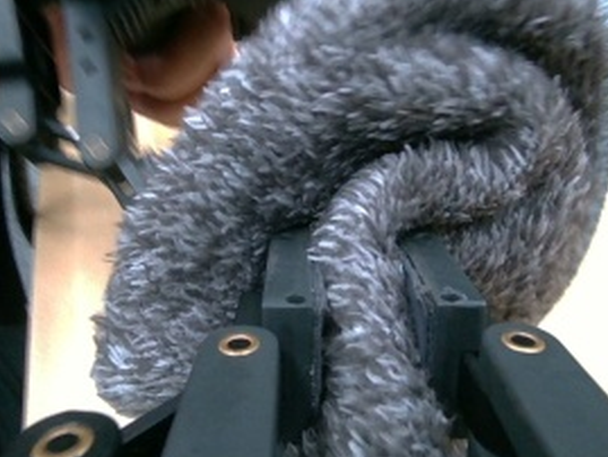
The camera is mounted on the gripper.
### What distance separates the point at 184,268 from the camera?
8.3 centimetres

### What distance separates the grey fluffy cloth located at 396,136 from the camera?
8.2 centimetres

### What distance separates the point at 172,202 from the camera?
8.2 centimetres

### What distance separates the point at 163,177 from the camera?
8.2 centimetres

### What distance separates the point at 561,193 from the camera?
9.3 centimetres

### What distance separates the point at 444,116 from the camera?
8.0 centimetres

